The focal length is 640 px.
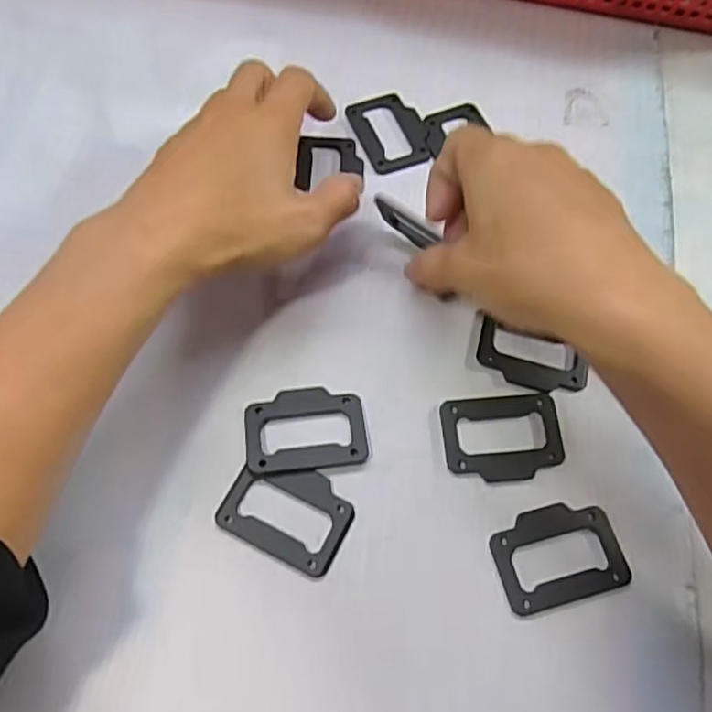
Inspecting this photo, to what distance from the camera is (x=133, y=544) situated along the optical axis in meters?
0.256

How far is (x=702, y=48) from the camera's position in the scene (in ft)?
1.295

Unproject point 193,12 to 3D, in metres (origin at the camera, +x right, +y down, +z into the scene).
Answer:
(-0.101, -0.213, 0.395)

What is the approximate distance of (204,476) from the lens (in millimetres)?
269

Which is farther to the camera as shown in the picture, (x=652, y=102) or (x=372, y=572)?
(x=652, y=102)

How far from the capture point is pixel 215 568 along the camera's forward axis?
25.4 cm

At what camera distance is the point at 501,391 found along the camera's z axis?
289 millimetres

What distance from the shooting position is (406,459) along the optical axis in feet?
0.906

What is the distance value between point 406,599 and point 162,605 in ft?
0.313

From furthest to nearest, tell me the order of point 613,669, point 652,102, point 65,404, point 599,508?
point 652,102 → point 599,508 → point 613,669 → point 65,404

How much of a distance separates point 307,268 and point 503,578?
0.169m

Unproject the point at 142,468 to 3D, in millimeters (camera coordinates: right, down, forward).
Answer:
(-91, 48, 270)

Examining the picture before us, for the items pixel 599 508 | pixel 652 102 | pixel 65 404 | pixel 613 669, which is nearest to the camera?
pixel 65 404

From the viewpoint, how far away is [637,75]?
38.4cm

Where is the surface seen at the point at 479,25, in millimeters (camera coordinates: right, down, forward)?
(77, -208, 400)

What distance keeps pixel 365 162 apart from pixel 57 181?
16.5 cm

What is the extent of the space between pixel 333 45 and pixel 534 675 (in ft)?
1.162

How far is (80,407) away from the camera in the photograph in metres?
0.213

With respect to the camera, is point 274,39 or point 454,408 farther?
point 274,39

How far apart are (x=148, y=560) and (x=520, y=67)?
341 mm

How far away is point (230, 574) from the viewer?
0.830 feet

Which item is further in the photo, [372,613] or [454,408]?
[454,408]

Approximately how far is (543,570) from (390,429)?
8.5cm
